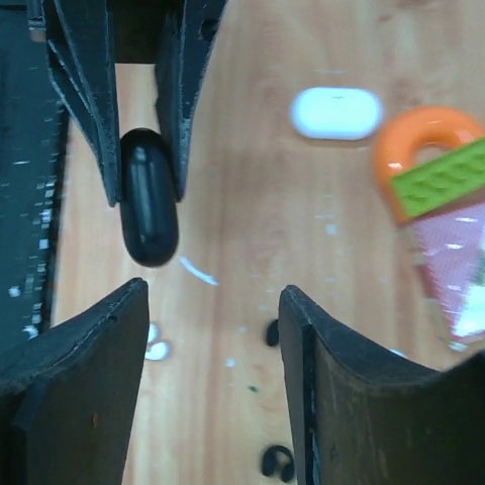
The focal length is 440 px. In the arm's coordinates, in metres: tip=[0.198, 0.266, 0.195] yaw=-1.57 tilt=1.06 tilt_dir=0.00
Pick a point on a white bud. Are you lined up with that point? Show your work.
White bud: pixel (157, 350)
Going straight down, the gripper lands at: (224, 308)
Offset right in the image ≈ -0.049 m
Offset up in the image ≈ -0.030 m
Image right, in the arm's axes = (cos(yaw), sin(yaw)) = (cos(-1.57), sin(-1.57)) = (0.001, -1.000)
Image up, in the arm's axes = (-sin(yaw), cos(yaw)) = (1.000, 0.001)
Move = offset right · image right + offset up · image up = -0.049 · (0.001, -1.000) + (-0.030) · (1.000, 0.001) = (-0.030, 0.049) m
Target = tip + move = (0.198, 0.266) + (-0.030, 0.049) = (0.168, 0.315) m
Distance to move = √((-0.030)² + 0.049²) = 0.057 m
Lined up (within 0.02 m)? 0.057 ≥ 0.02, so no
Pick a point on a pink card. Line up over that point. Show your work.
Pink card: pixel (477, 268)
Going straight down, the gripper lands at: (224, 308)
Offset right in the image ≈ 0.178 m
Offset up in the image ≈ 0.026 m
Image right, in the arm's axes = (cos(yaw), sin(yaw)) = (cos(-1.57), sin(-1.57)) = (0.001, -1.000)
Image up, in the arm's axes = (-sin(yaw), cos(yaw)) = (1.000, 0.001)
Move = offset right · image right + offset up · image up = 0.178 · (0.001, -1.000) + 0.026 · (1.000, 0.001) = (0.026, -0.178) m
Target = tip + move = (0.198, 0.266) + (0.026, -0.178) = (0.224, 0.088) m
Distance to move = √(0.026² + (-0.178)²) = 0.180 m
Already lined up (within 0.02 m)? 0.180 ≥ 0.02, so no
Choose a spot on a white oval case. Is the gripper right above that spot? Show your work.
White oval case: pixel (334, 111)
Going straight down, the gripper lands at: (224, 308)
Offset right in the image ≈ 0.084 m
Offset up in the image ≈ 0.144 m
Image right, in the arm's axes = (cos(yaw), sin(yaw)) = (cos(-1.57), sin(-1.57)) = (0.001, -1.000)
Image up, in the arm's axes = (-sin(yaw), cos(yaw)) = (1.000, 0.001)
Move = offset right · image right + offset up · image up = 0.084 · (0.001, -1.000) + 0.144 · (1.000, 0.001) = (0.144, -0.084) m
Target = tip + move = (0.198, 0.266) + (0.144, -0.084) = (0.342, 0.182) m
Distance to move = √(0.144² + (-0.084)²) = 0.167 m
Lined up (within 0.02 m)? 0.167 ≥ 0.02, so no
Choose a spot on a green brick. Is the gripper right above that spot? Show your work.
Green brick: pixel (463, 173)
Going straight down, the gripper lands at: (224, 308)
Offset right in the image ≈ 0.171 m
Offset up in the image ≈ 0.093 m
Image right, in the arm's axes = (cos(yaw), sin(yaw)) = (cos(-1.57), sin(-1.57)) = (0.001, -1.000)
Image up, in the arm's axes = (-sin(yaw), cos(yaw)) = (1.000, 0.001)
Move = offset right · image right + offset up · image up = 0.171 · (0.001, -1.000) + 0.093 · (1.000, 0.001) = (0.093, -0.171) m
Target = tip + move = (0.198, 0.266) + (0.093, -0.171) = (0.291, 0.095) m
Distance to move = √(0.093² + (-0.171)²) = 0.195 m
Lined up (within 0.02 m)? 0.195 ≥ 0.02, so no
